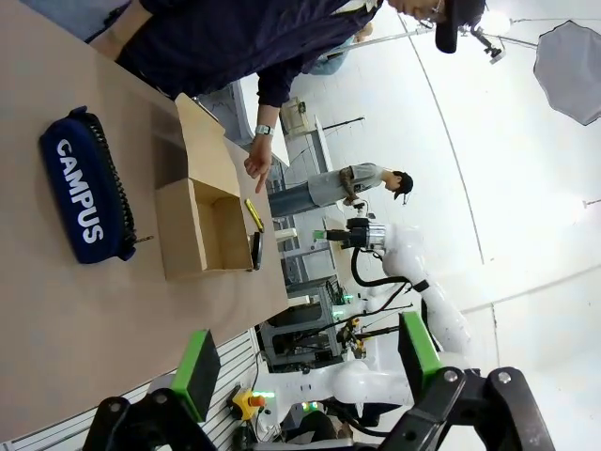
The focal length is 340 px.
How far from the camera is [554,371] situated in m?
3.214

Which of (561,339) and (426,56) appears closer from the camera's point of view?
(561,339)

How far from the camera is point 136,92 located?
0.620 metres

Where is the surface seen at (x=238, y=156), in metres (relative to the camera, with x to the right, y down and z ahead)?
(-0.211, -0.254, 1.133)

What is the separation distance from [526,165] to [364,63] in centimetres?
261.9

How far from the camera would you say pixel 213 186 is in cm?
71.4

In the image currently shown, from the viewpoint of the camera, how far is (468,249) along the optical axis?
12.656 ft

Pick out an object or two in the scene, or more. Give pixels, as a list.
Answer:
- box (202, 221)

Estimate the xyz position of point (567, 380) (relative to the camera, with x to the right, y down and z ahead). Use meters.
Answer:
(3.284, 1.837, 2.969)

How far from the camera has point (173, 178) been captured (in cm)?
71.4

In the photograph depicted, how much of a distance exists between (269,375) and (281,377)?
4.7cm

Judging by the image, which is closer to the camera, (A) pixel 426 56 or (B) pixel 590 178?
(B) pixel 590 178

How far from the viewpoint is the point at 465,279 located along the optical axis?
384.9 centimetres

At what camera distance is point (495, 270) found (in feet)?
12.203

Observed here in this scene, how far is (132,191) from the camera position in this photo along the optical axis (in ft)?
1.865

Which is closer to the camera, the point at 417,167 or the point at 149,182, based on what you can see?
the point at 149,182

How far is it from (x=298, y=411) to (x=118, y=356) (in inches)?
89.97

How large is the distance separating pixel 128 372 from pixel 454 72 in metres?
4.869
